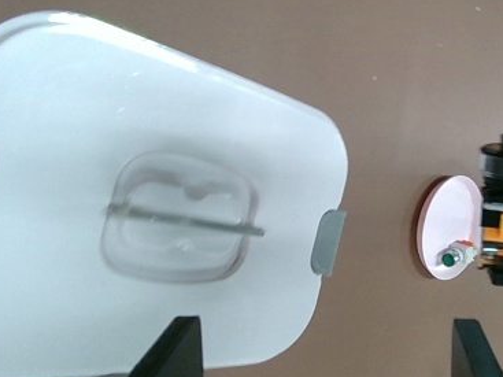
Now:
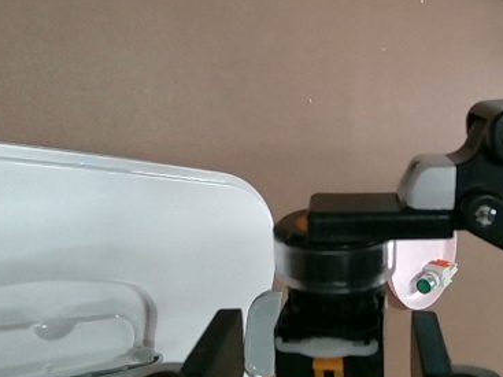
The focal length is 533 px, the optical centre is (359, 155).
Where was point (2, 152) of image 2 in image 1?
[182, 60]
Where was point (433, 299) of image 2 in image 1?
[457, 272]
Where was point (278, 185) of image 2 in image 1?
hidden
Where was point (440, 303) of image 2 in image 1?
[462, 278]
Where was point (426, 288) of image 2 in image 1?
[451, 262]
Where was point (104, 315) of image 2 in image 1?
[226, 194]
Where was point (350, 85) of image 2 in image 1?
[408, 71]
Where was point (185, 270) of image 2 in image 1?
[282, 176]
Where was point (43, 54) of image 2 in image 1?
[185, 5]
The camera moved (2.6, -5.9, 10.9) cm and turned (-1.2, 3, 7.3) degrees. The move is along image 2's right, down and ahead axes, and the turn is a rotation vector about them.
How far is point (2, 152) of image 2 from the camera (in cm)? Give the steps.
In image 1: (182, 60)
Lens distortion: small
With the camera's turn undone = (182, 60) rotated by (1.2, -3, -7.3) degrees = (138, 72)
Disparity in x = 138 - 2 = 136 px
Pixels from centre = 138 - 359 = -221 px
Depth = (focal length * move right - pixels from centre * move ahead) / disparity = (533 * 2.6 - (-221) * 10.9) / 136 = (1385.8 - (-2408.9)) / 136 = 3794.7 / 136 = 27.9 cm
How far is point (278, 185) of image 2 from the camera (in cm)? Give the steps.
In image 1: hidden, so can't triangulate
Estimated depth ~ 61.2 cm
